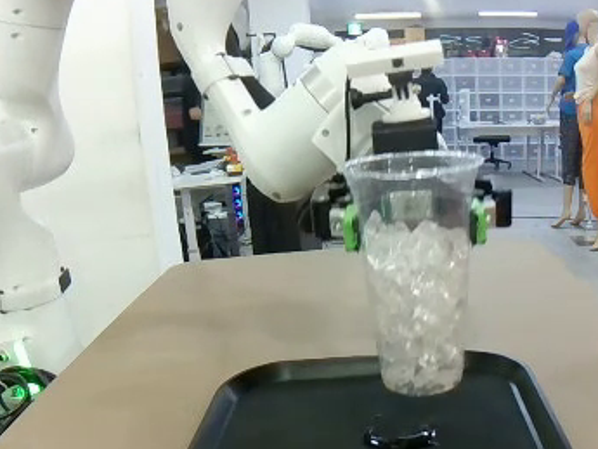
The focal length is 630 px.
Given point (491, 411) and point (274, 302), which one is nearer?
point (491, 411)

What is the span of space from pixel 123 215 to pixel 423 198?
5.443 feet

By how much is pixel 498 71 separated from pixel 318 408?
17.820ft

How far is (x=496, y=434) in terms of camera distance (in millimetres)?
396

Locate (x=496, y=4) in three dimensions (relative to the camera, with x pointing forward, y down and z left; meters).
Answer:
(5.253, -2.010, -1.708)

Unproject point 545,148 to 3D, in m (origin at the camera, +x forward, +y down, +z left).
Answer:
(5.459, -0.741, -2.221)

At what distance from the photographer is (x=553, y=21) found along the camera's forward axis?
525.0 cm

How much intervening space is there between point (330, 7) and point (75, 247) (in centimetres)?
410.3

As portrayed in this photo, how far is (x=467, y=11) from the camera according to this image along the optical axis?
5.29 meters

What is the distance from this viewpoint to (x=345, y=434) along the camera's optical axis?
424mm

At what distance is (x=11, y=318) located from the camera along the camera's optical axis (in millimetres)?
814

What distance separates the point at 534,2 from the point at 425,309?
5638 millimetres

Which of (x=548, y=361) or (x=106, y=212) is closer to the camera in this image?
(x=548, y=361)

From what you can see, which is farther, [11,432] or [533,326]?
[533,326]

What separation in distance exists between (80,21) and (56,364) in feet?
4.20

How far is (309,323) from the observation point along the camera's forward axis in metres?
0.68

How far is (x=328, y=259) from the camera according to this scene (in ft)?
3.06

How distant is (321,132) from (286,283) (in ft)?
1.12

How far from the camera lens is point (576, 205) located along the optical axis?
4446mm

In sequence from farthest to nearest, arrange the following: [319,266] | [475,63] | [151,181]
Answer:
1. [475,63]
2. [151,181]
3. [319,266]

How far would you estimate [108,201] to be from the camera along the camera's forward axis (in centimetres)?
189.3

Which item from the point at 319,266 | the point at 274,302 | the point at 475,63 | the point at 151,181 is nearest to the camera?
the point at 274,302

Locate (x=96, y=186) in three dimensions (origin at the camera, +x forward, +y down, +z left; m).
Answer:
(1.884, -0.127, 0.624)
